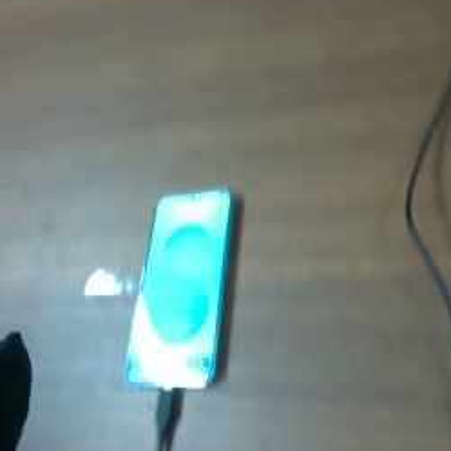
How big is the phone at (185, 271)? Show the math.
Real size ≈ 14.8 cm
Edges: (169, 388), (196, 192)
Apparent size = √((196 - 169)² + (388 - 192)²) = 198 px
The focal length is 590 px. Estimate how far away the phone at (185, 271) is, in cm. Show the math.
Distance from the camera = focal length × real size / apparent size = 590 × 14.8 / 198 = 44.1 cm
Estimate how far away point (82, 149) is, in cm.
54.9
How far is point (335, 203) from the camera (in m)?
0.442
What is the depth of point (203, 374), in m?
0.398
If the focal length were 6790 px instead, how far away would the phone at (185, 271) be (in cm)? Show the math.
Distance from the camera = focal length × real size / apparent size = 6790 × 14.8 / 198 = 507.5 cm
